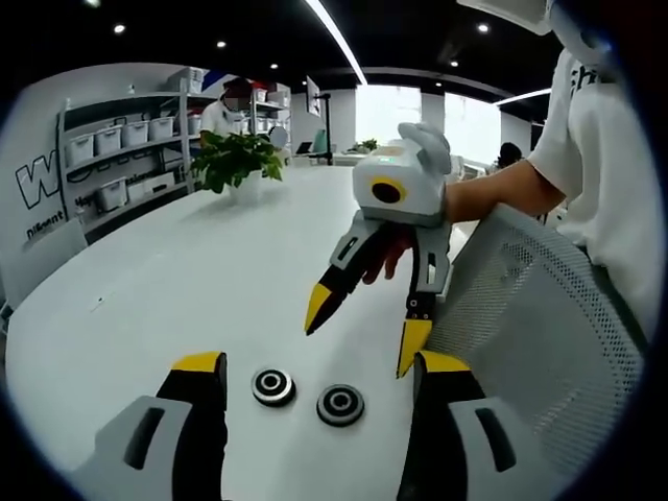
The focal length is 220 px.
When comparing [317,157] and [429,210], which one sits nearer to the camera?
[429,210]

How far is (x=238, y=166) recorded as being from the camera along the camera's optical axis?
27.73 inches

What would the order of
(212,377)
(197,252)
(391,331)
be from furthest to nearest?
1. (197,252)
2. (391,331)
3. (212,377)

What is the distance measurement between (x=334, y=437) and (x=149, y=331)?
0.994 feet

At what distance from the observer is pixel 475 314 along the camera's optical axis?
211 millimetres

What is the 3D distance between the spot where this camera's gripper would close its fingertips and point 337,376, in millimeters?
122

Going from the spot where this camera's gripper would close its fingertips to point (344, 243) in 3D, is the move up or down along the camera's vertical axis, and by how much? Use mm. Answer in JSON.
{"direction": "up", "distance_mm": 69}

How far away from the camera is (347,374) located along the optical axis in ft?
0.71

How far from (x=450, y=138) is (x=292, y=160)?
470.5cm

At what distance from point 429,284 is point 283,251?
0.35 m

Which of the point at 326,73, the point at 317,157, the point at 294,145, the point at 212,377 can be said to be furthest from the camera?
the point at 294,145

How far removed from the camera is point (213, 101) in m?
2.20

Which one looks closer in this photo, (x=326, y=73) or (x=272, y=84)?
(x=272, y=84)

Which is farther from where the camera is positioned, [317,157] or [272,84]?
[272,84]

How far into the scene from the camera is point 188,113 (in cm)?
210.7

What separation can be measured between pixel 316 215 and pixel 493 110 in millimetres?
6358

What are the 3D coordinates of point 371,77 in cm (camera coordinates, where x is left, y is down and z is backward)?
(-103.6, -457.5, -428.4)

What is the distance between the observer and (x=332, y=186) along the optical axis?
1028mm

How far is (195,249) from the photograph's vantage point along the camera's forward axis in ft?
1.56

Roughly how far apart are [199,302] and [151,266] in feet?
0.79

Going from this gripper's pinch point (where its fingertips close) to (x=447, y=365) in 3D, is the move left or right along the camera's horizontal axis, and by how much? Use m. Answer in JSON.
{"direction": "right", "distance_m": 0.051}

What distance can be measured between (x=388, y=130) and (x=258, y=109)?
3.26 m

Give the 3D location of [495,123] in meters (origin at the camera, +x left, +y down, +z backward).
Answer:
(-4.264, -3.405, -3.760)

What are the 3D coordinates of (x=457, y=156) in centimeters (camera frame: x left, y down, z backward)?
(-305.3, -238.2, -430.3)

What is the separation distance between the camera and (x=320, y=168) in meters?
1.62

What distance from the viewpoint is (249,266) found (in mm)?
408

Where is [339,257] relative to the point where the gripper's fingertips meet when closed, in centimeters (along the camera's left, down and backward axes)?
(-0.5, -5.6, -9.6)
